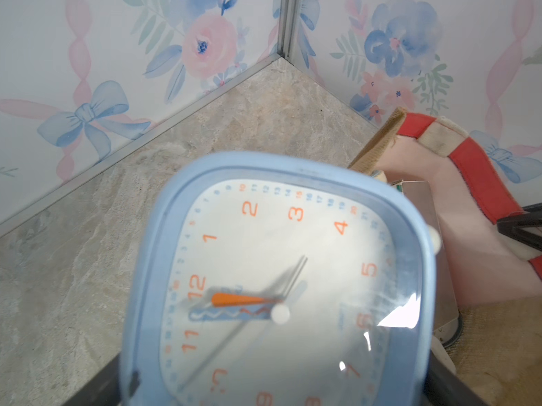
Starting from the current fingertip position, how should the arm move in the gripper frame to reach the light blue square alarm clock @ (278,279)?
Move 0.2cm to the left, 3.3cm up and 0.5cm back.
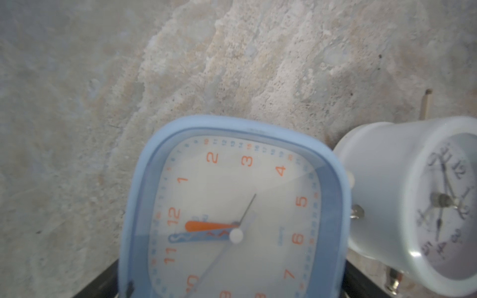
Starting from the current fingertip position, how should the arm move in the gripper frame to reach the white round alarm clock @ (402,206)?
Move 7.1cm to the right, 3.6cm up and 0.9cm back.
